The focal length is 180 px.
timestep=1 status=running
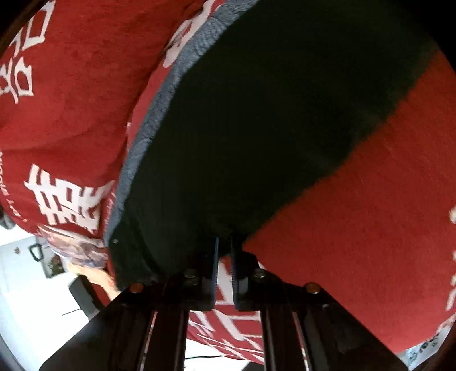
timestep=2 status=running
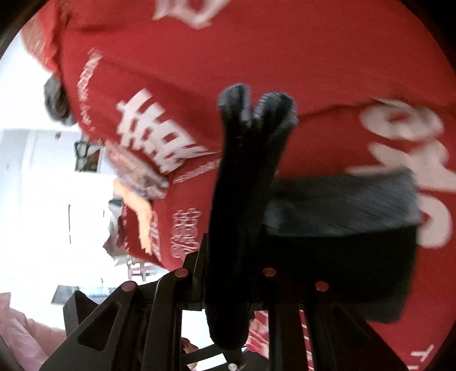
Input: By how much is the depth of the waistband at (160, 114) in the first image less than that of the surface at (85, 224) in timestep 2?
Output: 219.7 centimetres
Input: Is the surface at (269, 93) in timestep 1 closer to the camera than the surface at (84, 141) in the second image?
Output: yes
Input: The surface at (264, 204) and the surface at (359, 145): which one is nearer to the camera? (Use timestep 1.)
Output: the surface at (359, 145)
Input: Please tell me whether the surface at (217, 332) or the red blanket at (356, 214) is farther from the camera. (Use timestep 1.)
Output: the surface at (217, 332)
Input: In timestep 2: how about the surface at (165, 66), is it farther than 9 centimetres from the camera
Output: yes
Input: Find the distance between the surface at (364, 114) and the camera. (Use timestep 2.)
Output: 18.0 centimetres
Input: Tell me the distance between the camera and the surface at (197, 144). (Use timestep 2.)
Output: 40.3 centimetres
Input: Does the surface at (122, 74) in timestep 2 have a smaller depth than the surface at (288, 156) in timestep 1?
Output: no
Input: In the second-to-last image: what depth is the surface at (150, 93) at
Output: 22.6 centimetres
